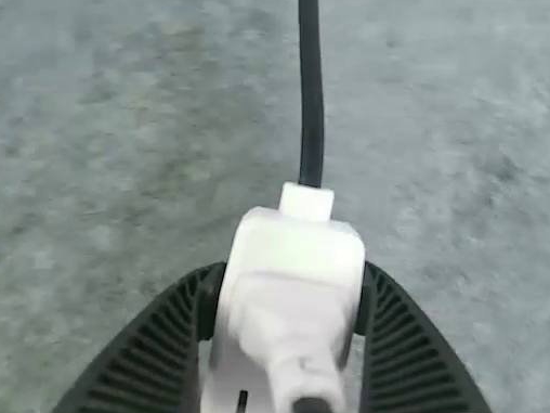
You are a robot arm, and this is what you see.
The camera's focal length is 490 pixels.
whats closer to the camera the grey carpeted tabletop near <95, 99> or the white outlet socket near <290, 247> white outlet socket
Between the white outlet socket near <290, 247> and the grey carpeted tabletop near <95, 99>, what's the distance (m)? 0.112
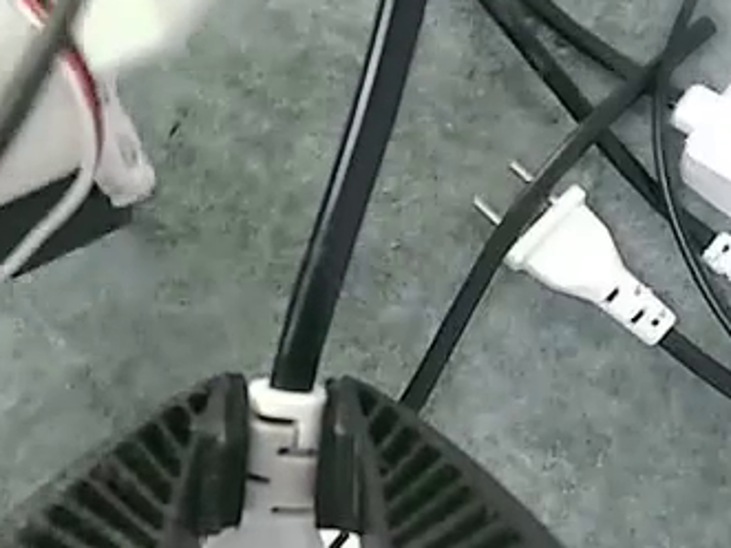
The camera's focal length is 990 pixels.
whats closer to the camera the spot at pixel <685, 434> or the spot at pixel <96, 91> spot at pixel <96, 91>
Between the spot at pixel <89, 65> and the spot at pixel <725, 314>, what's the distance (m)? 0.159
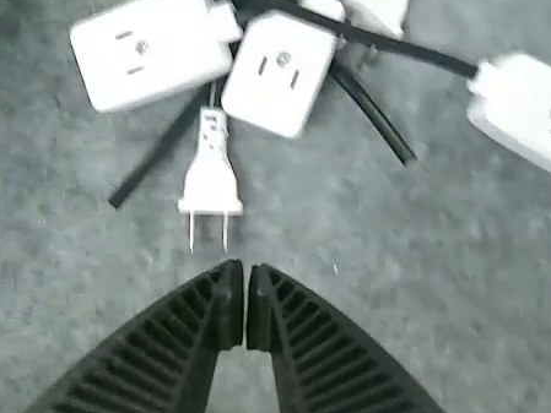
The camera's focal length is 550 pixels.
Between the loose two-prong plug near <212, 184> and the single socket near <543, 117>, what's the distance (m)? 0.126
